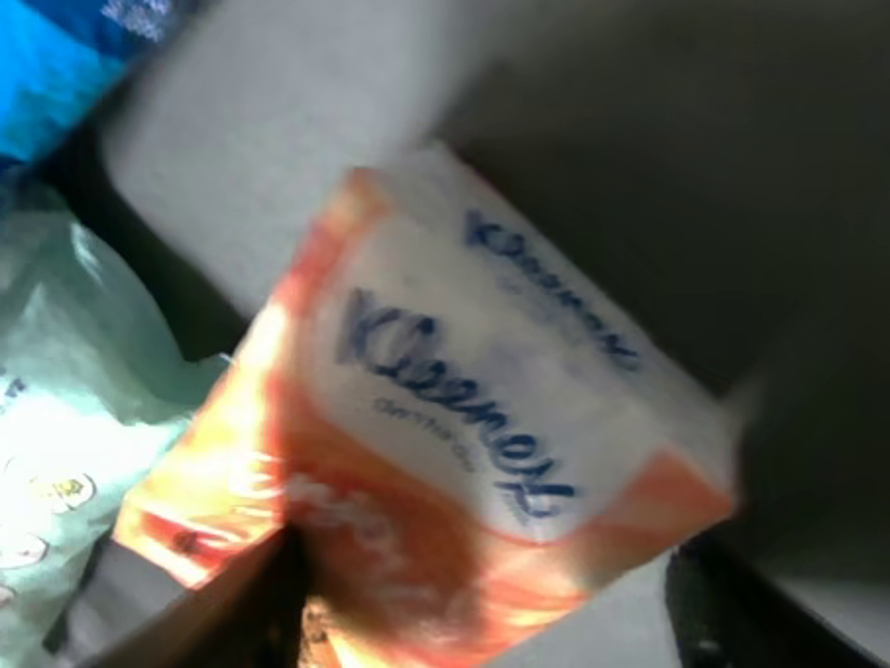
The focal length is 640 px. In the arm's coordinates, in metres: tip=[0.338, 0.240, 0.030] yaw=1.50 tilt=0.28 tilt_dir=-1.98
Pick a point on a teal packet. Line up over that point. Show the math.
Teal packet: at (40, 391)
Where the gripper would land: (478, 560)
Offset right in the picture ~ -0.061 m
Offset up in the picture ~ 0.026 m
Picture right, in the arm's axes = (cos(yaw), sin(yaw)) = (cos(1.50), sin(1.50)) = (0.071, 0.997)
Picture up, in the arm's axes = (-sin(yaw), cos(yaw)) = (-0.997, 0.071)
Move = offset right * picture right + offset up * picture up = -0.061 * (0.071, 0.997) + 0.026 * (-0.997, 0.071) = (-0.030, -0.059) m
Target = tip + move = (0.338, 0.240) + (-0.030, -0.059) = (0.308, 0.181) m
Length of the move = sqrt((-0.030)**2 + (-0.059)**2) = 0.066 m
Lined up before moving (within 0.02 m)? 0.066 >= 0.02, so no
